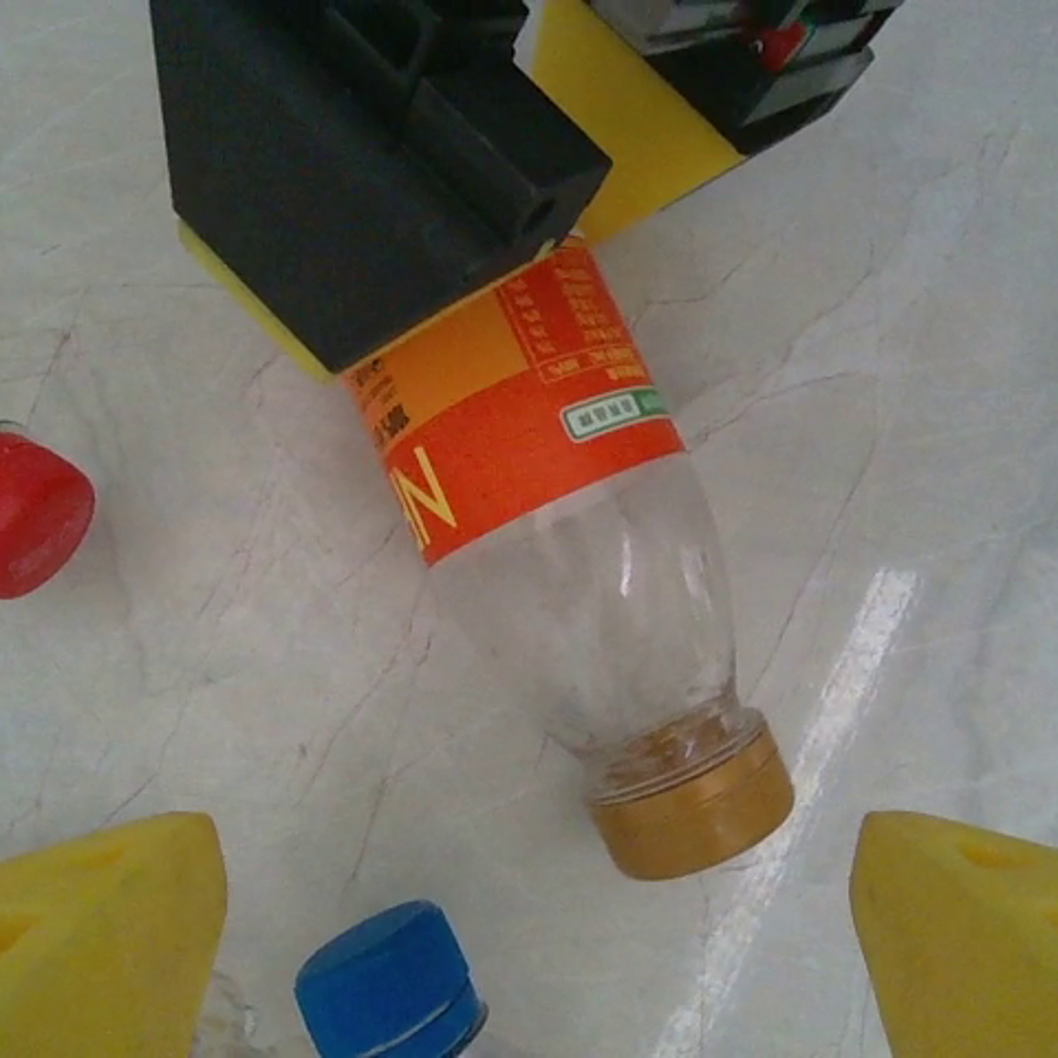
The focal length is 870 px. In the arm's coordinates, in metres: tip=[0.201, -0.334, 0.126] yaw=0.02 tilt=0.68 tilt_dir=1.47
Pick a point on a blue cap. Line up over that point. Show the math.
Blue cap: pixel (391, 981)
Spot straight below the gripper: (491, 792)
Error right in the picture ≈ -0.020 m
Error up in the picture ≈ -0.030 m
Picture right, in the arm's axes = (cos(yaw), sin(yaw)) = (cos(0.02), sin(0.02)) = (1.000, 0.020)
Picture up, in the arm's axes = (-sin(yaw), cos(yaw)) = (-0.020, 1.000)
Move = error right × picture right + error up × picture up = -0.020 × (1.000, 0.020) + (-0.030) × (-0.020, 1.000) = (-0.019, -0.030) m
New position = tip + move = (0.201, -0.334) + (-0.019, -0.030) = (0.182, -0.364) m
Length of the move = √((-0.019)² + (-0.030)²) = 0.036 m
Lined up before the move (within 0.02 m)? 0.036 ≥ 0.02, so no
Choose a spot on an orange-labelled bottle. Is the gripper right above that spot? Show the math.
Orange-labelled bottle: pixel (532, 422)
Spot straight below the gripper: (491, 792)
Error right in the picture ≈ 0.004 m
Error up in the picture ≈ 0.067 m
Picture right, in the arm's axes = (cos(yaw), sin(yaw)) = (cos(0.02), sin(0.02)) = (1.000, 0.020)
Picture up, in the arm's axes = (-sin(yaw), cos(yaw)) = (-0.020, 1.000)
Move = error right × picture right + error up × picture up = 0.004 × (1.000, 0.020) + 0.067 × (-0.020, 1.000) = (0.003, 0.067) m
New position = tip + move = (0.201, -0.334) + (0.003, 0.067) = (0.204, -0.267) m
Length of the move = √(0.003² + 0.067²) = 0.067 m
Lined up (within 0.02 m)? 0.067 ≥ 0.02, so no
